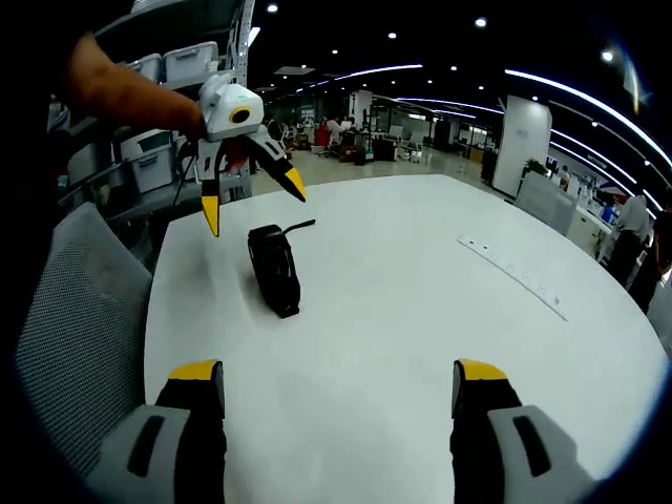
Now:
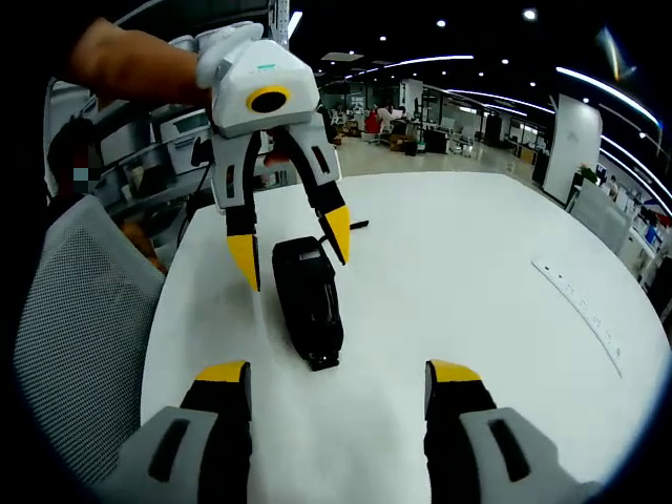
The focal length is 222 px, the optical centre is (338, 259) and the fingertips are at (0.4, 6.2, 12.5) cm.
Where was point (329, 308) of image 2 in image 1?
[289, 267]
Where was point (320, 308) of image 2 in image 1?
[283, 265]
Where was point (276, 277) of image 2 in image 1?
[252, 253]
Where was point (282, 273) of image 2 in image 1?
[260, 247]
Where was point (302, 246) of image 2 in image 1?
[269, 229]
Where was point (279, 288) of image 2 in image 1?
[254, 261]
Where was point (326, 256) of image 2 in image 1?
[285, 238]
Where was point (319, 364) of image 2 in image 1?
[286, 312]
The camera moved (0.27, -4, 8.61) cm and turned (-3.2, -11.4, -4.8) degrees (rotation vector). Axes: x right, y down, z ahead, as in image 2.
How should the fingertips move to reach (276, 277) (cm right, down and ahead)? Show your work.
In image 1: (252, 253)
Lens distortion: small
Corrected for the turn = (252, 253) rotated by (3.2, 11.4, 4.8) degrees = (301, 236)
Shift in y = 236 - 277 = -41 px
Pixels from centre = 236 - 259 = -23 px
Depth = (focal length * move down - pixels from centre * move ahead) / shift = (222 * (-4) - (-23) * 8.61) / (-41) = (-888 - (-198.03)) / (-41) = -689.97 / (-41) = 16.8 cm
Right of the camera = (x - centre x) * depth / focal length = (276 - 338) * 16.8 / 222 = -4.7 cm
Down from the camera = (y - centre y) * depth / focal length = (277 - 259) * 16.8 / 222 = 1.4 cm
Offset = (right, down, depth) - fingertips = (-4.7, 1.4, 16.8) - (0.4, 6.2, 12.5) = (-5.1, -4.8, 4.3) cm
Would the fingertips close on that exact spot? no
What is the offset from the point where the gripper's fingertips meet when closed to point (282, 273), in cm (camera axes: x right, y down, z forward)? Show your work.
In image 1: (260, 247)
Lens distortion: small
Corrected for the turn = (260, 247) rotated by (3.2, 11.4, 4.8) degrees = (308, 231)
Shift in y = 231 - 273 = -42 px
Pixels from centre = 231 - 259 = -28 px
Depth = (focal length * move down - pixels from centre * move ahead) / shift = (222 * (-4) - (-28) * 8.61) / (-42) = (-888 - (-241.08)) / (-42) = -646.92 / (-42) = 15.4 cm
Right of the camera = (x - centre x) * depth / focal length = (282 - 338) * 15.4 / 222 = -3.9 cm
Down from the camera = (y - centre y) * depth / focal length = (273 - 259) * 15.4 / 222 = 1.0 cm
Offset = (right, down, depth) - fingertips = (-3.9, 1.0, 15.4) - (0.4, 6.2, 12.5) = (-4.3, -5.2, 2.9) cm
Would the fingertips close on that exact spot? no
